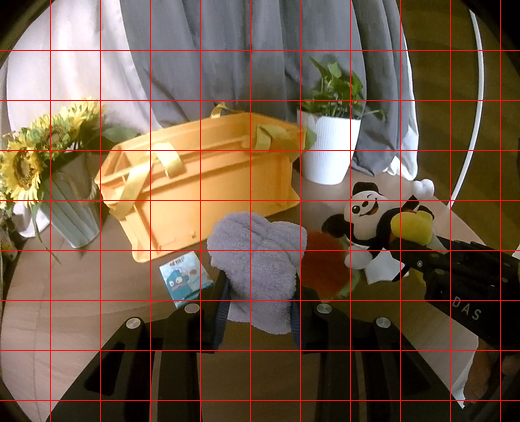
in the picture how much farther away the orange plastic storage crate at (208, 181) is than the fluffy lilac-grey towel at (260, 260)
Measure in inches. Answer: 5
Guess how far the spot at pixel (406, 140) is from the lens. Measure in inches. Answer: 16
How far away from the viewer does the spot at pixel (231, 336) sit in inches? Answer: 7
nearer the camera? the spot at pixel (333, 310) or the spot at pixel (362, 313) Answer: spot at pixel (333, 310)
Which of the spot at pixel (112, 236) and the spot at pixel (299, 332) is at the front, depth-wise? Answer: spot at pixel (299, 332)
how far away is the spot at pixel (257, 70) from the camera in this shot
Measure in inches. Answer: 13
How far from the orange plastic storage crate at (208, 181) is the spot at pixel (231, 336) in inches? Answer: 7
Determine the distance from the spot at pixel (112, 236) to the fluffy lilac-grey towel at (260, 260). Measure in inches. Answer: 13
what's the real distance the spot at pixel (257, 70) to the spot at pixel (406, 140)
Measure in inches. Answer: 17
